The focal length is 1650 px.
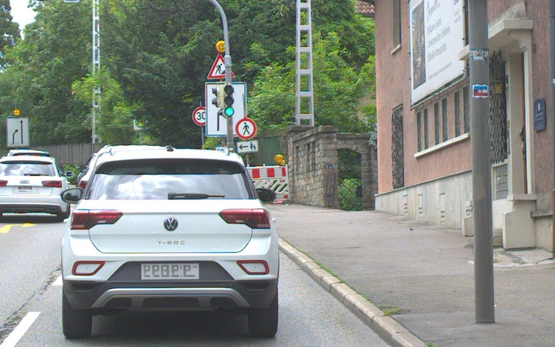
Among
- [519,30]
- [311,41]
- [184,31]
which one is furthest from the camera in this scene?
[184,31]

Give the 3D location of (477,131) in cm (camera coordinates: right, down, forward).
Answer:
(333, -70, 2746)

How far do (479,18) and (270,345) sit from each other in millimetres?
14731

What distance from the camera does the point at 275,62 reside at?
5483cm

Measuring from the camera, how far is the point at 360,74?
172 feet

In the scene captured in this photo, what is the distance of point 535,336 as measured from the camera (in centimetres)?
1256

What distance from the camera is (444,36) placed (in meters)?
30.3

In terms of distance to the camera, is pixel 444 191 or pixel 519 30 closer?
pixel 519 30

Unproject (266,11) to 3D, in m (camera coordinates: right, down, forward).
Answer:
(-0.36, -5.36, 55.03)

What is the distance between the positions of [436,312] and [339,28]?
40513mm

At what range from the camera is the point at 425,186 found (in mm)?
32634

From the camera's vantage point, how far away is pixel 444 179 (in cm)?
3041

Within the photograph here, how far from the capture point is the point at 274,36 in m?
54.0

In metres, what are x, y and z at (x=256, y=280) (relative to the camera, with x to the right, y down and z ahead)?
(-0.16, 0.81, 12.42)

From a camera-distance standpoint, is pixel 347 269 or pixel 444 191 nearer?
pixel 347 269

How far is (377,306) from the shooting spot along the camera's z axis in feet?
50.1

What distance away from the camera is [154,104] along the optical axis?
223ft

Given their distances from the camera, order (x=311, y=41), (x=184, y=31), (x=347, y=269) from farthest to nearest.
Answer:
(x=184, y=31), (x=311, y=41), (x=347, y=269)

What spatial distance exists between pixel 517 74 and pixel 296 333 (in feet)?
35.9

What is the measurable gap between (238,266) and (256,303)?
35 centimetres

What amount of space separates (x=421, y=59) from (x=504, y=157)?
8806 millimetres

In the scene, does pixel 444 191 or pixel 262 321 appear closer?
pixel 262 321

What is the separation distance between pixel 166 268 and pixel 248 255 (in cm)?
63
